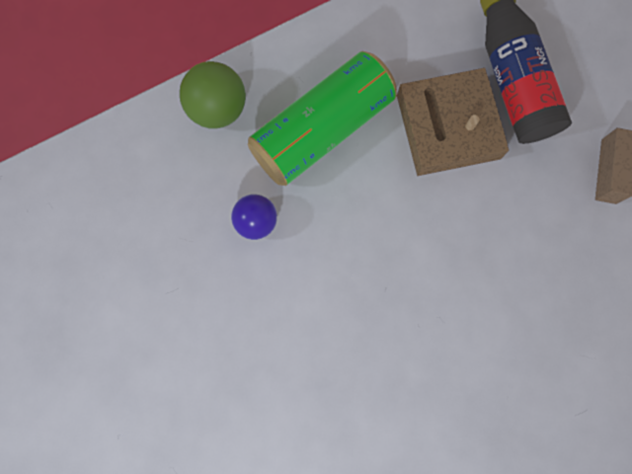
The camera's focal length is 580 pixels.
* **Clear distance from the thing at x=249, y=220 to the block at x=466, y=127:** 0.132 meters
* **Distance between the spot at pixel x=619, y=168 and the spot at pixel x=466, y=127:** 0.135 meters
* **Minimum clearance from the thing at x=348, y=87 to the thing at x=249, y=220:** 0.016 meters
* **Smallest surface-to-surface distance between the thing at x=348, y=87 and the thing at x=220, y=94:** 0.023 meters
